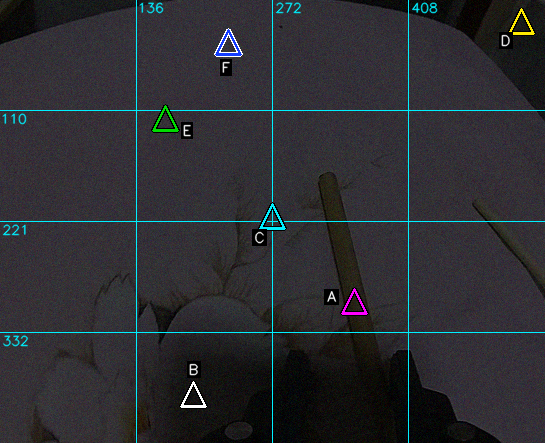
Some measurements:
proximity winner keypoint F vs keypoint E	keypoint E
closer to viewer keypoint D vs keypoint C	keypoint C
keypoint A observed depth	13 centimeters
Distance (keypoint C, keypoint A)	5 centimeters
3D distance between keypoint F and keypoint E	8 centimeters
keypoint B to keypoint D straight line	93 centimeters
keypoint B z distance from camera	11 centimeters
